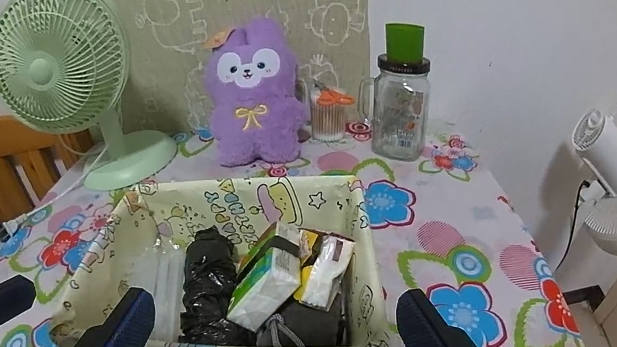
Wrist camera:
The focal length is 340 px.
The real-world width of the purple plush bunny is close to 11.9 cm.
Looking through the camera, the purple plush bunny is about 43.7 cm away.
